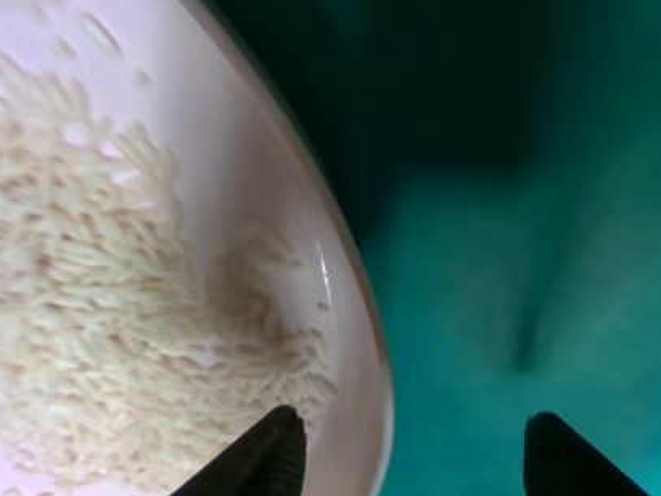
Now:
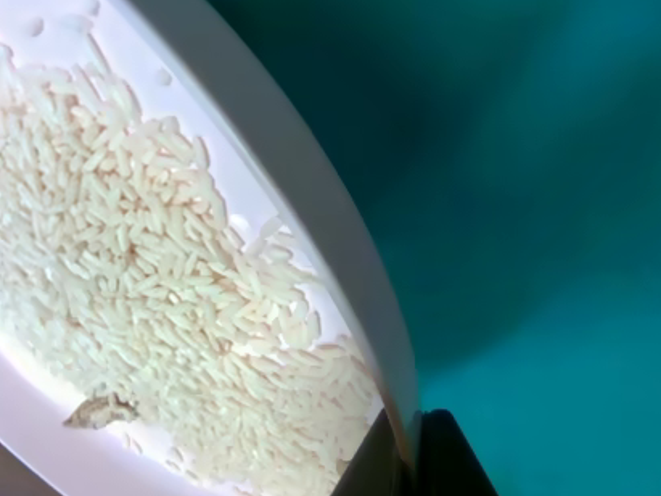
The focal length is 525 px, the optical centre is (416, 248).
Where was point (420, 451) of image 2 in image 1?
on the gripper
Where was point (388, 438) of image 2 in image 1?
on the gripper
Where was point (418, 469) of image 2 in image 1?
on the gripper
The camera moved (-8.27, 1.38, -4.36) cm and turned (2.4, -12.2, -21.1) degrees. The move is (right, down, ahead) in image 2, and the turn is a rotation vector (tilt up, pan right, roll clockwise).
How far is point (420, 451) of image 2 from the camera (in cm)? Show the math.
In image 1: it moves with the camera, so can't triangulate
Depth ≈ 8.2 cm
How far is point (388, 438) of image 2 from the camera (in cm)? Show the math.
In image 1: it moves with the camera, so can't triangulate
Depth ≈ 7.8 cm
